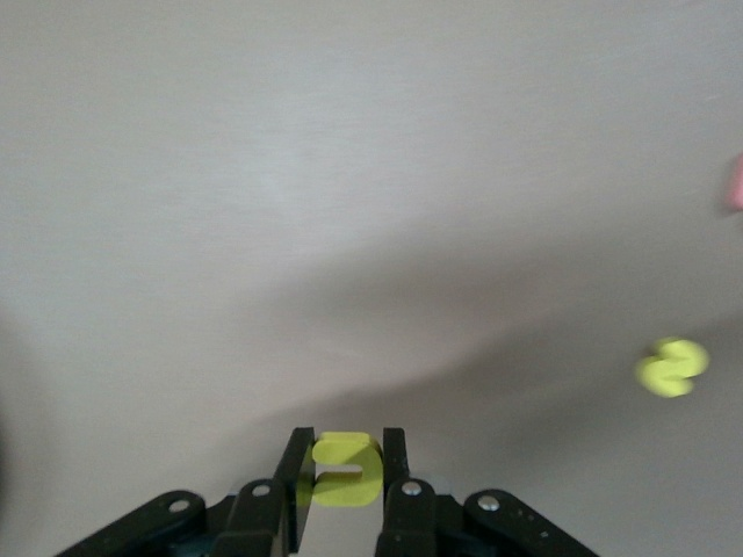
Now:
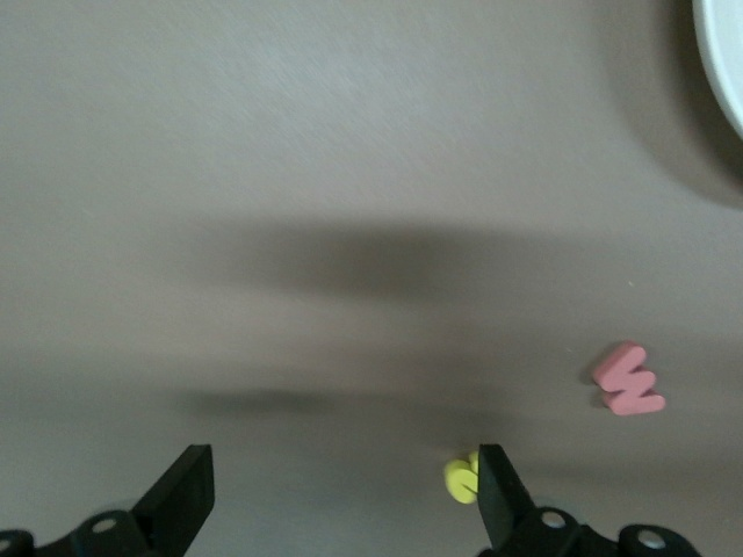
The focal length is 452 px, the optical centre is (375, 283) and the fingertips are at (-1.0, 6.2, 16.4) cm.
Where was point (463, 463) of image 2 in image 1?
[649, 358]
